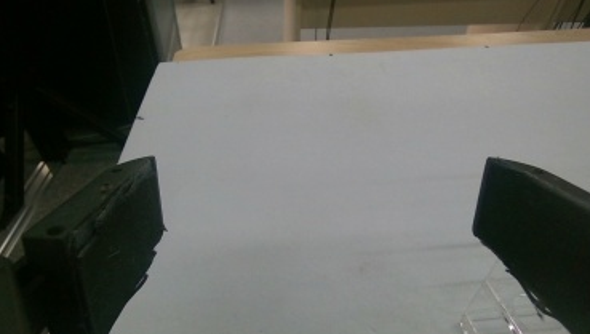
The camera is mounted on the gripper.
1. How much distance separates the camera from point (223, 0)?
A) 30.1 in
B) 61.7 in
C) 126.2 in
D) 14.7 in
C
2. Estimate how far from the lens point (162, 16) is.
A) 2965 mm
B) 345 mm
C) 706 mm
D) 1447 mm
D
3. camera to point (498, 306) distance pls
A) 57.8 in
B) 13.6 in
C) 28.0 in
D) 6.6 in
D
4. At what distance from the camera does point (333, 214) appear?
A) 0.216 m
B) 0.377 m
A
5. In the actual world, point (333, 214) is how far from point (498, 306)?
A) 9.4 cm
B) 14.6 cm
A
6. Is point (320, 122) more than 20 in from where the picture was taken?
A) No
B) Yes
A
